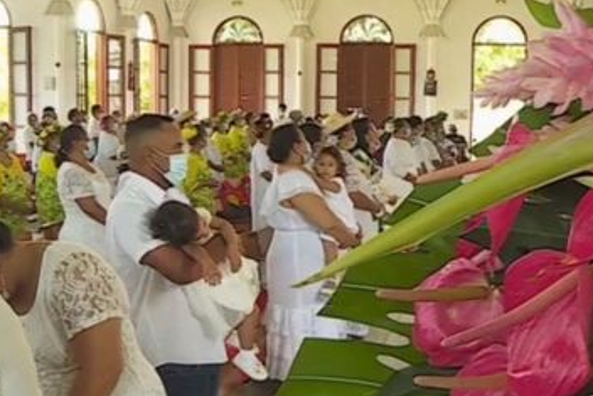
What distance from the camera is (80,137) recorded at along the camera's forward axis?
658 centimetres

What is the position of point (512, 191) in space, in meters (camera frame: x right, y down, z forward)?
(0.06, 0.00, 0.34)

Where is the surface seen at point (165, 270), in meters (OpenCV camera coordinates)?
(-0.43, 0.24, 3.94)

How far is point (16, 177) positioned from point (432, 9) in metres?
13.6

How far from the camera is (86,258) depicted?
9.08 ft

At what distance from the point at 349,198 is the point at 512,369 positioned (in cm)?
622

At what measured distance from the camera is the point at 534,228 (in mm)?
597

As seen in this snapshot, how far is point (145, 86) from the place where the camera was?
2079cm

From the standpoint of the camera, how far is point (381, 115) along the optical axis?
69.6 ft

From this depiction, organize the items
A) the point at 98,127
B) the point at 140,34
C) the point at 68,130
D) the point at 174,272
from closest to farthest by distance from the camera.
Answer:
the point at 174,272 < the point at 68,130 < the point at 98,127 < the point at 140,34

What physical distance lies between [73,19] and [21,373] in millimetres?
15672

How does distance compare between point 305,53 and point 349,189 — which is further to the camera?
point 305,53

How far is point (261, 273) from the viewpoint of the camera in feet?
23.6

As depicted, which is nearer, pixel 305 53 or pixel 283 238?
pixel 283 238

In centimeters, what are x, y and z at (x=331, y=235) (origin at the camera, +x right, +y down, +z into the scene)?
(16, 18, 562)

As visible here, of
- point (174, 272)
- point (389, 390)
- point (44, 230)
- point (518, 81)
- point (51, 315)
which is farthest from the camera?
point (44, 230)

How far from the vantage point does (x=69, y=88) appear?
17.5m

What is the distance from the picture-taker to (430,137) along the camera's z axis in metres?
13.6

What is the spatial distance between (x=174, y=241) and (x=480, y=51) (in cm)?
1714

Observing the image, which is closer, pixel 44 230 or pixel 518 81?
pixel 518 81

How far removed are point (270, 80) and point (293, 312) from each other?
1585cm

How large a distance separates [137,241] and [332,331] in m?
1.82

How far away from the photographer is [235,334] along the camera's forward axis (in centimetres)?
504
